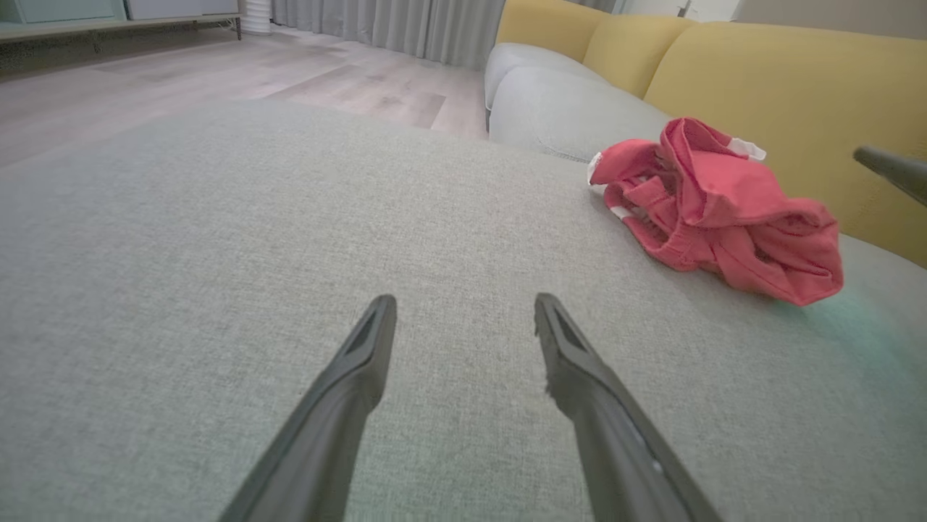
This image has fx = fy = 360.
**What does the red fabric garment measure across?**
8.5 cm

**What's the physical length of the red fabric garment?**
17.8 cm

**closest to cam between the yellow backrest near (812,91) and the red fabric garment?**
the red fabric garment

